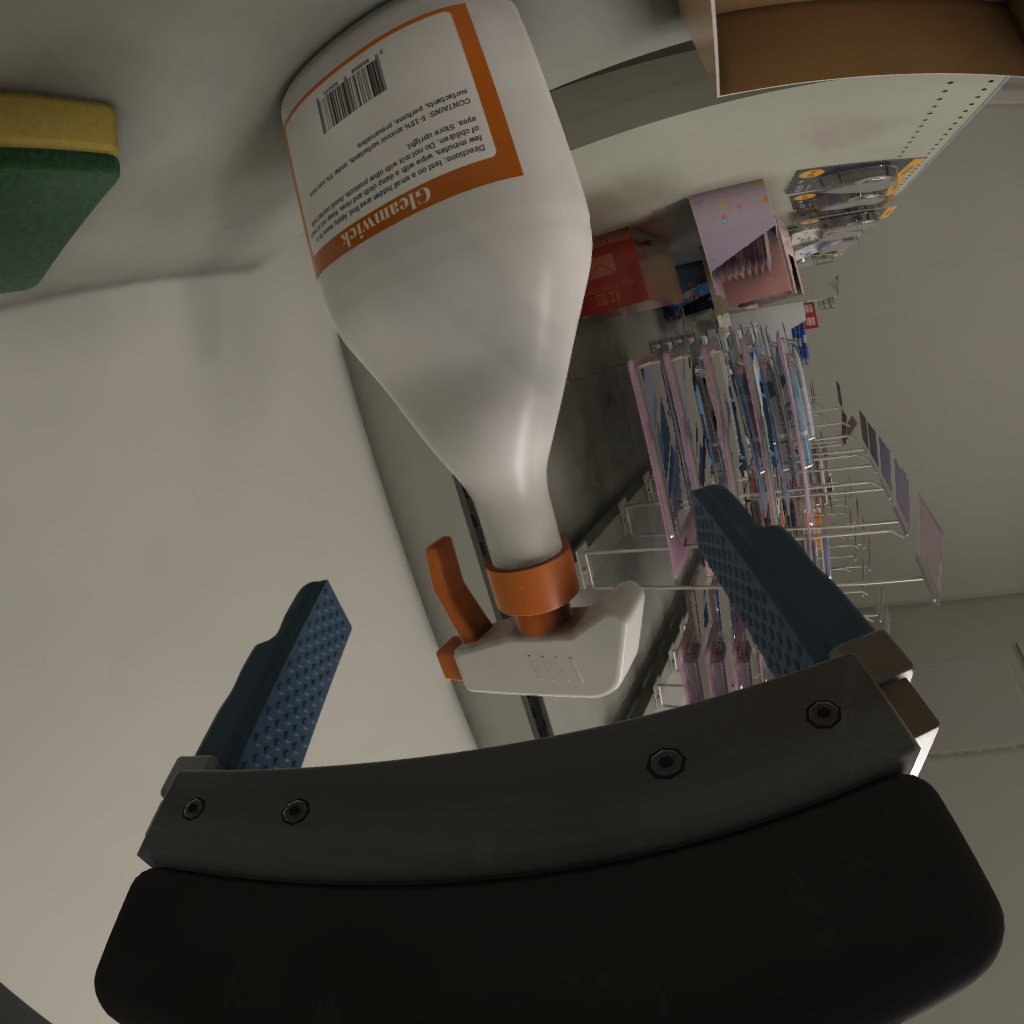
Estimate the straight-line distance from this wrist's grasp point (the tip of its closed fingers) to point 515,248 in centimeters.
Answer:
9.1

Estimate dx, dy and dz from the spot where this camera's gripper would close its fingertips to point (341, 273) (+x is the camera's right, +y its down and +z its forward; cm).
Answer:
(-5.7, -9.6, 0.6)

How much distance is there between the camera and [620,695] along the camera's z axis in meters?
0.680

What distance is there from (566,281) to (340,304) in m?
0.079

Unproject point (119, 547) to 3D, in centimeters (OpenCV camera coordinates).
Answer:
(-23.9, 2.2, 26.0)

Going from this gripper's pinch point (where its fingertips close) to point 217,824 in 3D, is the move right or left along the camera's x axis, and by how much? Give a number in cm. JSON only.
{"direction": "left", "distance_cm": 4.3}

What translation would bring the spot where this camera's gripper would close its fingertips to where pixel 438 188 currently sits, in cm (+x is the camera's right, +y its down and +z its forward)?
(-2.1, -10.9, -2.2)

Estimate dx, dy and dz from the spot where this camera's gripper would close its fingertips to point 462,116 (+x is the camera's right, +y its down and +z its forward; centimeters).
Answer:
(-1.4, -13.0, -3.1)

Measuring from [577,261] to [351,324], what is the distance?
7.9 centimetres

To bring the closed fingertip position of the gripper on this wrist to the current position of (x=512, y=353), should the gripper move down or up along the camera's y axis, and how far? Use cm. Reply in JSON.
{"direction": "up", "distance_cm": 6.3}

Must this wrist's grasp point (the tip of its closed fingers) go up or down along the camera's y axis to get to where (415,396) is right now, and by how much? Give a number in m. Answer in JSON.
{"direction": "up", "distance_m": 0.055}

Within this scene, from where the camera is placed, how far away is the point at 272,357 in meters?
0.368

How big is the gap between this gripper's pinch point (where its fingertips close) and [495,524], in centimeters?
3.2

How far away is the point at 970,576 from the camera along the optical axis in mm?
2123

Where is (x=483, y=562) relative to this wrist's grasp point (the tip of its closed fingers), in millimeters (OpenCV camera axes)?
(-23, 26, 284)

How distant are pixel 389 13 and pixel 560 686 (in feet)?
0.828

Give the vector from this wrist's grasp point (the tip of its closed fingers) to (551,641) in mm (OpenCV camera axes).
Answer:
(15, 33, 39)

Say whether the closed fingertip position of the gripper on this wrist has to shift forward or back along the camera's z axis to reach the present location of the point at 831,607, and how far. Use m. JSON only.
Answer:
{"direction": "back", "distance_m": 0.069}

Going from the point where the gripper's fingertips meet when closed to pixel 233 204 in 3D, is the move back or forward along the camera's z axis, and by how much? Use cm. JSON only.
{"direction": "forward", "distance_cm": 7.7}

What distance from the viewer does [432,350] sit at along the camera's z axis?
0.160 meters
